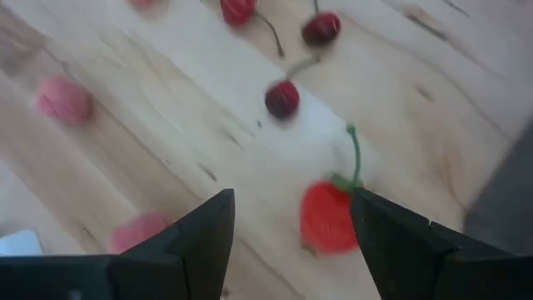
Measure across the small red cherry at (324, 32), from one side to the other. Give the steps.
Actual span ≈ 1.9 cm
Edge pixels: (311, 19), (333, 41)
Span in the image = √((333 − 311)² + (41 − 19)²) = 31 px
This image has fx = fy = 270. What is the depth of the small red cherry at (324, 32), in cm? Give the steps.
Depth = focal length × actual span ÷ span in the image = 270 × 1.9 ÷ 31 = 16.5 cm
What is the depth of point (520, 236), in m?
0.15
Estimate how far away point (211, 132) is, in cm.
17.7
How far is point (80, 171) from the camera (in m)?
0.18
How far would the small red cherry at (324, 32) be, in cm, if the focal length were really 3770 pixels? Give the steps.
Depth = focal length × actual span ÷ span in the image = 3770 × 1.9 ÷ 31 = 231.1 cm
